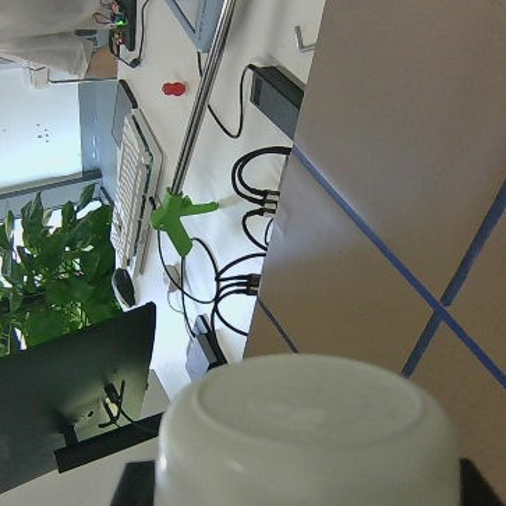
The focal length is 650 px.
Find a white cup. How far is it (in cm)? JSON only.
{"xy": [308, 469], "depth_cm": 10.4}
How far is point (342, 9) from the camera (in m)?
0.553
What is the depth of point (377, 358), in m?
0.651
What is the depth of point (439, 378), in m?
0.574
